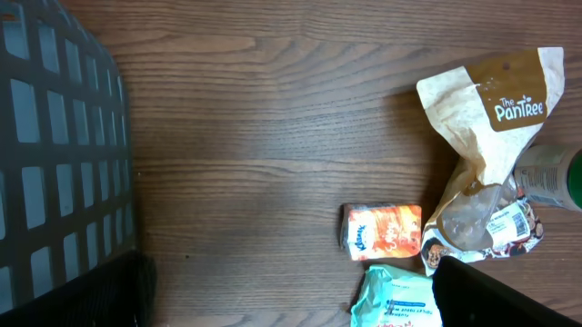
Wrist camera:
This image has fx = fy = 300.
[request] Would tapping the tan Pantree pouch from the right move it closer to the middle of the image?
[reply] Yes.
[request] If the tan Pantree pouch drifted to the left in the image and the teal wipes pack didn't move, would the two get closer horizontally?
[reply] Yes.
[request] One statement says the teal wipes pack is right of the image centre; another says it is left. Which should be accepted, the second or the first?
[reply] The first.
